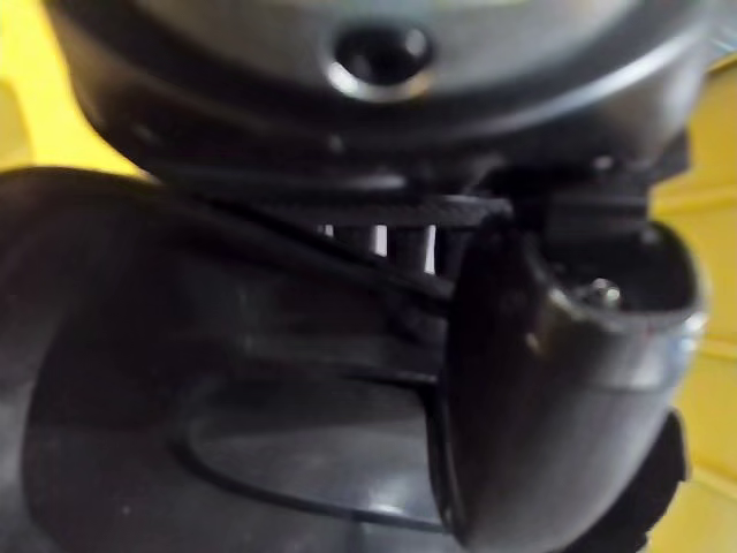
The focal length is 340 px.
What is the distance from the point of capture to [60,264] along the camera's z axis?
72 mm

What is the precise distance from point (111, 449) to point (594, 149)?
11.6cm

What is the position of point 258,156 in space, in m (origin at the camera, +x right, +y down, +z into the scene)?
(-0.020, -0.022, 0.055)

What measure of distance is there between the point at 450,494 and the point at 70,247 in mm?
97

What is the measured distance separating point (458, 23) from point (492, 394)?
56 millimetres

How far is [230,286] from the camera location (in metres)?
0.078

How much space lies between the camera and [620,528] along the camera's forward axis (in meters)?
0.101

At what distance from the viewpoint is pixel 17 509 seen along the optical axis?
0.071 meters

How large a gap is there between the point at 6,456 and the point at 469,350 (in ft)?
0.330

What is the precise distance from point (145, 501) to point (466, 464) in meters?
0.076

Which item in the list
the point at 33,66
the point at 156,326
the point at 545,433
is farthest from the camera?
the point at 33,66

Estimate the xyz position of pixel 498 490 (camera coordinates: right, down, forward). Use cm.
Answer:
(2.2, 3.8, 6.7)

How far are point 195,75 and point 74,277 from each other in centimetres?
5.5

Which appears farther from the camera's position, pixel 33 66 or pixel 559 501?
pixel 33 66

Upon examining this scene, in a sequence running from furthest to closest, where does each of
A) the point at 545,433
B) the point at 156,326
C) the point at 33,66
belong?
the point at 33,66, the point at 156,326, the point at 545,433

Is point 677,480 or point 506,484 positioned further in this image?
point 677,480

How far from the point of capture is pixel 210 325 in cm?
7.9

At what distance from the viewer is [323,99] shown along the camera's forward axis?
4.9cm

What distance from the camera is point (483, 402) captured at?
0.215 feet

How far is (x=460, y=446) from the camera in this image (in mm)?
74

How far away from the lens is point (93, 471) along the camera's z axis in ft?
0.257

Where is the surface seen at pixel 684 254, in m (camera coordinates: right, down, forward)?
(0.049, -0.007, 0.056)
